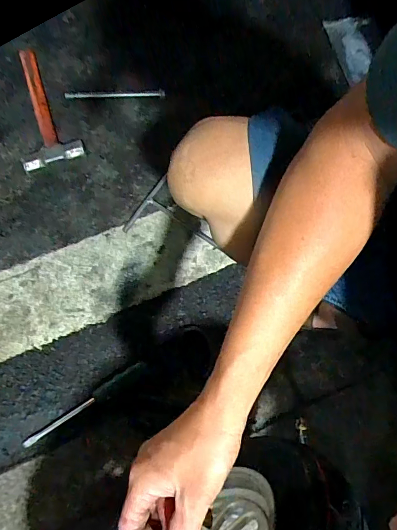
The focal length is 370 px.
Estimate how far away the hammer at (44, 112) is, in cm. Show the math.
Edge pixels: (20, 50), (55, 162)
True size parallel to the image plane ≈ 24.0 cm
Size in pixels = √((55 - 20)² + (162 - 50)²) = 117 px
Distance = focal length × true size / size in pixels = 370 × 24.0 / 117 = 75.9 cm
